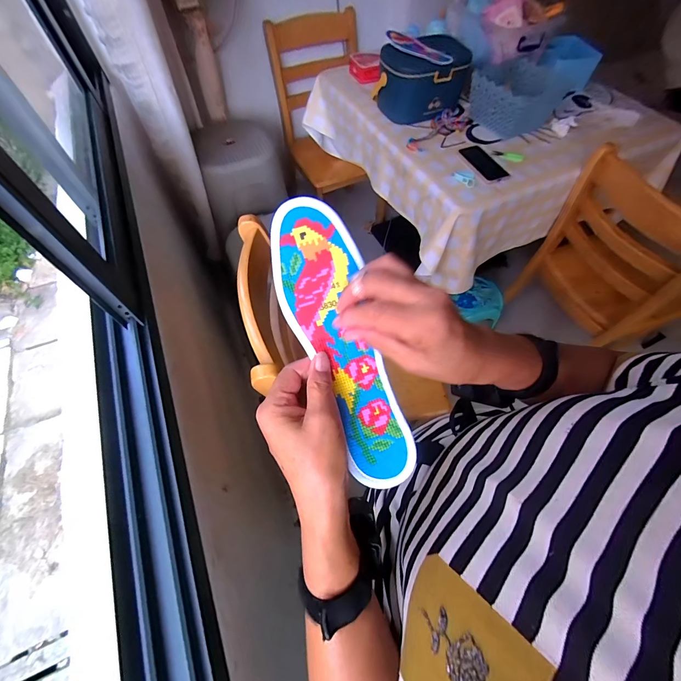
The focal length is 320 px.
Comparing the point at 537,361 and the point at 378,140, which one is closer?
the point at 537,361

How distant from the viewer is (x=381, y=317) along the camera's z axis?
22.7 centimetres

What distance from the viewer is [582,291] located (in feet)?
4.03

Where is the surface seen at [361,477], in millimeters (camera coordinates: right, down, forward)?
(17, 113, 260)

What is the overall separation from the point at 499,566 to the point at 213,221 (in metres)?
1.30

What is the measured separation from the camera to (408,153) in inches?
39.31

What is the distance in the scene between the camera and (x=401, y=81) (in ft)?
3.24

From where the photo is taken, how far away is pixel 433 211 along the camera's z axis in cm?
94.5

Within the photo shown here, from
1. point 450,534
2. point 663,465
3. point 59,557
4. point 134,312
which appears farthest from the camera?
point 59,557

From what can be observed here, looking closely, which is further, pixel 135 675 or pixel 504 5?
pixel 504 5

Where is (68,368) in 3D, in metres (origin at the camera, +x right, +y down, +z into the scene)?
(-1.551, 0.161, 1.800)

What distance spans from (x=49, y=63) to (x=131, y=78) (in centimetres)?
25.2

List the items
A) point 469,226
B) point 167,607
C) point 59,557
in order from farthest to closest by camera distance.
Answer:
point 59,557
point 469,226
point 167,607

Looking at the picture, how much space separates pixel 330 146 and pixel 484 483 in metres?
1.56

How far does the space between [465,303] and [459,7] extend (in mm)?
1095

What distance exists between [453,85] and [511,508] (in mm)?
1293

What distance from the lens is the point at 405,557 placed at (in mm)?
256

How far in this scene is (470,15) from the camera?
45.97 inches

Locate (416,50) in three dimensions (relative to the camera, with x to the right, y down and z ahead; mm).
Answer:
(243, -928, 1008)

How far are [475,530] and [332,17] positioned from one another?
207.3 centimetres

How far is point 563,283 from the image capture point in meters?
1.29

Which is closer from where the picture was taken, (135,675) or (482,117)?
(135,675)

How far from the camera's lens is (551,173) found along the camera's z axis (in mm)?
952
